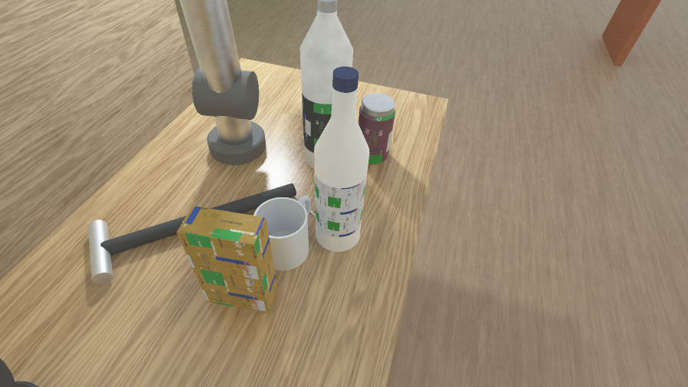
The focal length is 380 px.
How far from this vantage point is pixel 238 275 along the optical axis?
1.594 ft

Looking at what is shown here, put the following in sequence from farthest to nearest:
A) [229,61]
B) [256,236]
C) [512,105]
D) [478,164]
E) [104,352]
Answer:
[512,105] > [478,164] > [229,61] > [104,352] > [256,236]

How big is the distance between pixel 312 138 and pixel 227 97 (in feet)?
0.543

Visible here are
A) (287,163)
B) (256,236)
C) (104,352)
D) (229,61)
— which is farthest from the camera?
(287,163)

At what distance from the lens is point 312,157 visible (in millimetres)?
749

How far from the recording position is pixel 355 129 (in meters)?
0.483

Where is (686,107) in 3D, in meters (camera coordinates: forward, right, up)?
(2.162, 1.947, 0.486)

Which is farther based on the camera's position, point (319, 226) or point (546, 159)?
point (546, 159)

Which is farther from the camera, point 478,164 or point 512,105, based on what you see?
point 512,105

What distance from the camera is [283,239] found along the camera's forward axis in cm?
54.4

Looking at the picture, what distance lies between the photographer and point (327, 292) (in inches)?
22.72

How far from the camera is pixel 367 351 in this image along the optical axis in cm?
51.9

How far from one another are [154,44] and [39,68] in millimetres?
319

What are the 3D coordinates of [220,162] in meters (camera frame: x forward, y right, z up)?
(0.762, -0.247, 0.062)

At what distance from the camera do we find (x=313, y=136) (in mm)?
710

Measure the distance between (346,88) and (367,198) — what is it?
12.24 inches

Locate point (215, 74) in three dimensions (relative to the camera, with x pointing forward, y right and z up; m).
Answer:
(0.638, -0.215, 0.199)

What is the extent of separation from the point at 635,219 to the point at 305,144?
1507mm

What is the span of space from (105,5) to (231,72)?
0.431 m

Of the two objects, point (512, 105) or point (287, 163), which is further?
point (512, 105)

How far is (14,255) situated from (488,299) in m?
1.273

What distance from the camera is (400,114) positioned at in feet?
2.995

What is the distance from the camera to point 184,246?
459 mm
